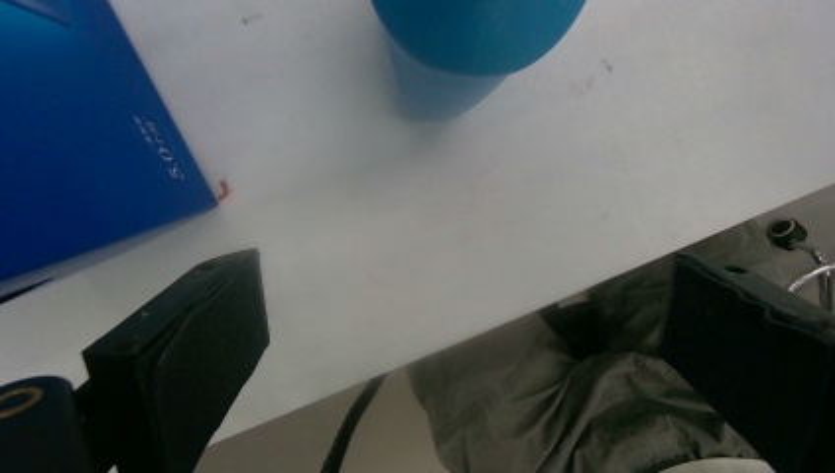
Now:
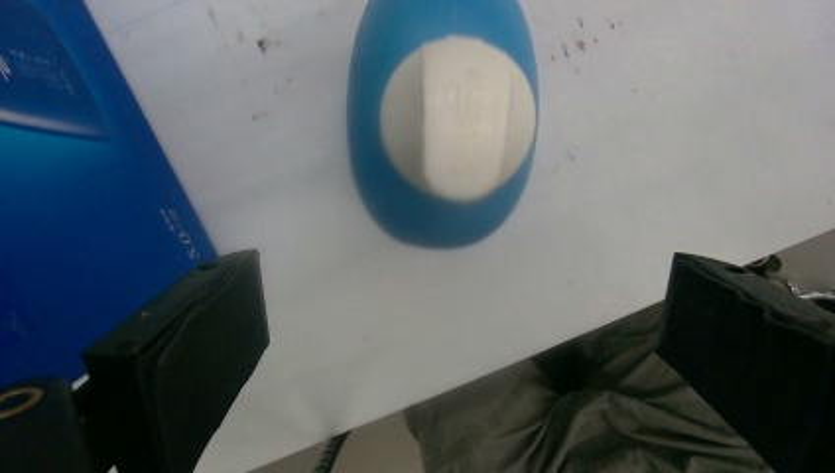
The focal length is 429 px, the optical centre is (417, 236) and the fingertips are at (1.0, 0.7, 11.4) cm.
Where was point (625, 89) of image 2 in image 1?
out of view
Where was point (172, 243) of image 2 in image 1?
[150, 157]
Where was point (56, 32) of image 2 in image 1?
out of view
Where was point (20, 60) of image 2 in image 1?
out of view
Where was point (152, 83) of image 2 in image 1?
out of view
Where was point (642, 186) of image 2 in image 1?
[690, 104]
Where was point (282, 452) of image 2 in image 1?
[282, 411]
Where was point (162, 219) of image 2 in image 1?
[137, 129]
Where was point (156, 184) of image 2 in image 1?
[131, 90]
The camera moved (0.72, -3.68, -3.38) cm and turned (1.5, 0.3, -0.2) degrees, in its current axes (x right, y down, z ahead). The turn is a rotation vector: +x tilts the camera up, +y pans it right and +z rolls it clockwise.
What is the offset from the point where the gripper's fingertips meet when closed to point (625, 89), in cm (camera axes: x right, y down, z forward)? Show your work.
Same point in image 1: out of view, so can't triangulate
Depth by eye ≈ 27.3 cm
Right of the camera ≈ 13.3 cm
Down from the camera ≈ -9.5 cm
From the fingertips = (right, down, depth) - fingertips = (13.3, -9.5, 27.3) - (1.0, 0.7, 11.4) = (12.3, -10.2, 15.9) cm
Between the fingers? no
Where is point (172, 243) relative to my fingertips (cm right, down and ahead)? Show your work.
Same point in image 1: (150, 157)
Lens distortion: small
Corrected for the turn = (150, 157) rotated by (-1.5, -0.3, 0.2) degrees = (148, 167)
Disparity in y = 167 - 243 = -76 px
Pixels from centre = 167 - 236 = -69 px
Depth = (focal length · move down - pixels from centre · move ahead) / disparity = (429 · (-3.68) - (-69) · (-3.38)) / (-76) = (-1578.72 - 233.22) / (-76) = -1811.94 / (-76) = 23.8 cm
Right of the camera = (x - centre x) · depth / focal length = (172 - 417) · 23.8 / 429 = -13.6 cm
Down from the camera = (y - centre y) · depth / focal length = (243 - 236) · 23.8 / 429 = 0.4 cm
From the fingertips = (right, down, depth) - fingertips = (-13.6, 0.4, 23.8) - (1.0, 0.7, 11.4) = (-14.6, -0.3, 12.4) cm
Between the fingers? no
